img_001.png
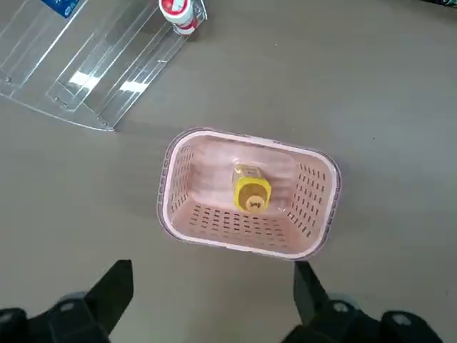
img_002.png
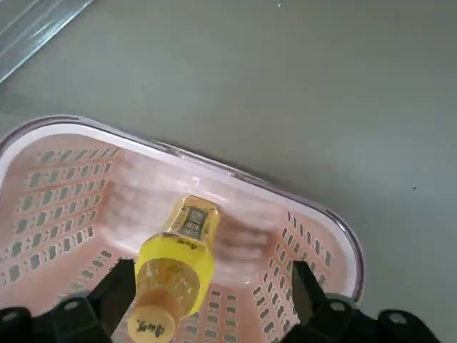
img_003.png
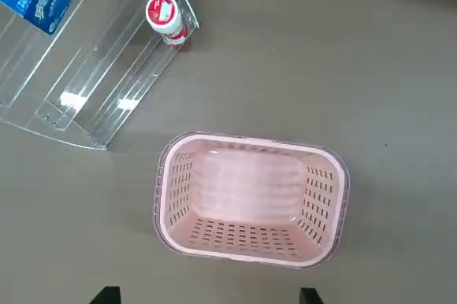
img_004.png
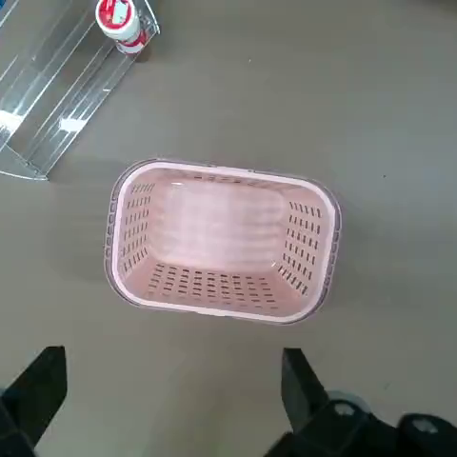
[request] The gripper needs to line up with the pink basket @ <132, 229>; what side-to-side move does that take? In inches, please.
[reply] My estimate is 3.6 inches left.
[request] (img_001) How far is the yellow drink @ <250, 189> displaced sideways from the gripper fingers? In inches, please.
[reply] Should be 1.4 inches right.
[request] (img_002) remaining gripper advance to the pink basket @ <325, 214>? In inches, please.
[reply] The pink basket @ <325, 214>: 2.3 inches.
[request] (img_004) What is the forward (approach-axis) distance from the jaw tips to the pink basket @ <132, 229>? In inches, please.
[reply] 15.4 inches in the pointing direction.
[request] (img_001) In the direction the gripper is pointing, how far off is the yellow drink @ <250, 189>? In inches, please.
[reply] About 11.6 inches, forward only.
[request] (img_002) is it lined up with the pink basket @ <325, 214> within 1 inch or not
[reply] Nope
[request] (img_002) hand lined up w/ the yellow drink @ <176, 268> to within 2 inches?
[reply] Yep
